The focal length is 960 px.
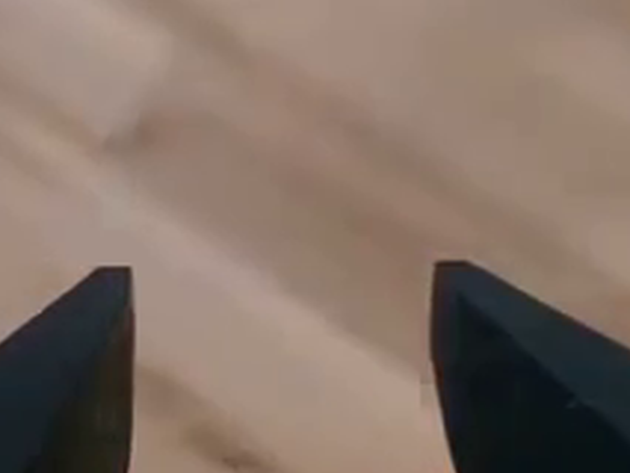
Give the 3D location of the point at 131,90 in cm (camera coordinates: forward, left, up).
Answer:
(26.5, 5.2, 4.1)

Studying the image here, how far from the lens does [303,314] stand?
269 mm

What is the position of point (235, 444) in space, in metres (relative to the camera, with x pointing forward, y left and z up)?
(0.284, 0.024, -0.060)

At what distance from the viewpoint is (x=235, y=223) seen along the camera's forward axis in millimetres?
267

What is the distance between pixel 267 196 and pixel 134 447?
0.089 meters

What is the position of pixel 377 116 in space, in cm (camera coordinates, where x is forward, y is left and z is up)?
(25.2, -1.5, 3.1)

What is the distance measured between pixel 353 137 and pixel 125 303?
0.162 metres

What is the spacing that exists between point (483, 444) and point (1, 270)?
224mm

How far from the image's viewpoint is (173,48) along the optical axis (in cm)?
25.9

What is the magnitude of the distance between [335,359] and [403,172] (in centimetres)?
5.5

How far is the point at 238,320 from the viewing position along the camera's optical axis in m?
0.274

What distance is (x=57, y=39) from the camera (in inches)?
10.48

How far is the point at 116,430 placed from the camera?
0.094m

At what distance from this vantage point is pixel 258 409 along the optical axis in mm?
279

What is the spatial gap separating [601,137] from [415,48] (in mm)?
50

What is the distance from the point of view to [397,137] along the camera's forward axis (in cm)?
25.2

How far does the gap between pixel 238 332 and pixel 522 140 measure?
0.094 metres

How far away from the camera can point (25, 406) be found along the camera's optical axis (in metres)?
0.072
